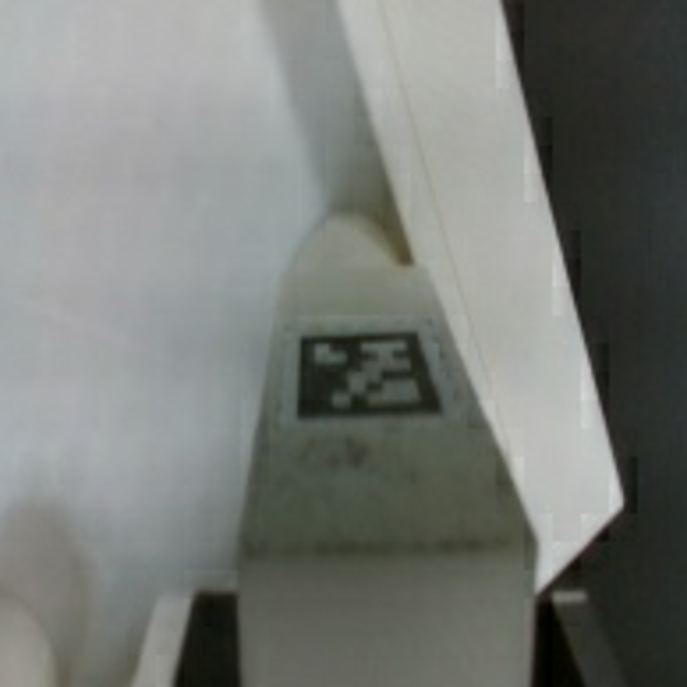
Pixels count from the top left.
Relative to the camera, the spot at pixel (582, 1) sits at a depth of 136 mm.
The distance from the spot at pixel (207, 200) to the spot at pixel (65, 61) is 36 mm.
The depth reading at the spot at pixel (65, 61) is 130 mm.
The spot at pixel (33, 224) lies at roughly 136 mm from the camera.
